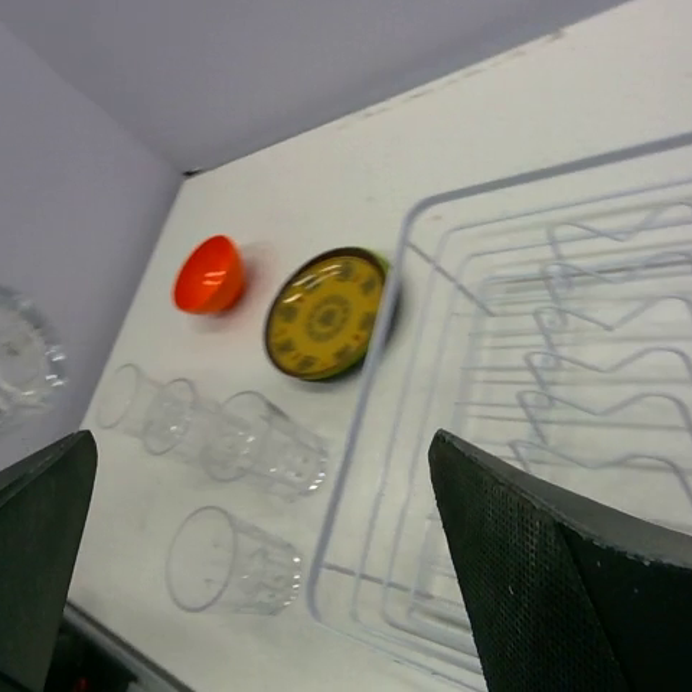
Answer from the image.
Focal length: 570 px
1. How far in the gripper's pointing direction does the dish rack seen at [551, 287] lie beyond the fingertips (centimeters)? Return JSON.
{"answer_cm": 24.4}
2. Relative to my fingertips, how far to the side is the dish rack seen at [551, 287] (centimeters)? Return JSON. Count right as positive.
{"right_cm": 22.8}
